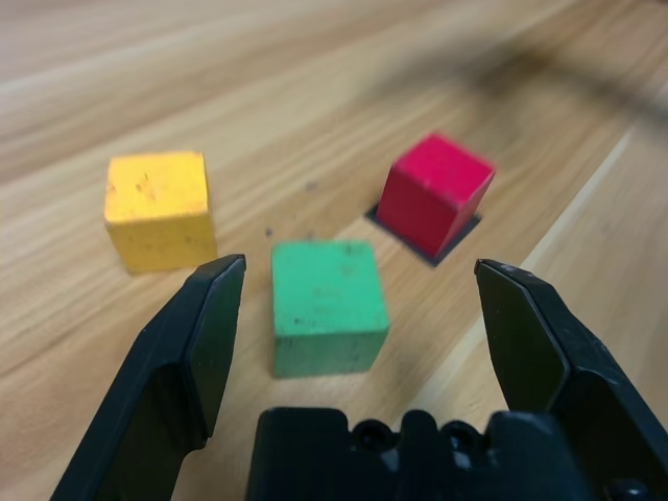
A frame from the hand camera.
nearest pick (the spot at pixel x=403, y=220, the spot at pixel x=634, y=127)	the spot at pixel x=403, y=220
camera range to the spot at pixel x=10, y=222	193 millimetres
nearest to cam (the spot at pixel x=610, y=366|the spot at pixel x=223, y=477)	the spot at pixel x=610, y=366
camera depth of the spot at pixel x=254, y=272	193 millimetres
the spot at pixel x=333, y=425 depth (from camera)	63 millimetres
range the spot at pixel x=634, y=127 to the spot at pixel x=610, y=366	313 millimetres
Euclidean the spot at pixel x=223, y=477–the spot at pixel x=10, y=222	156 millimetres
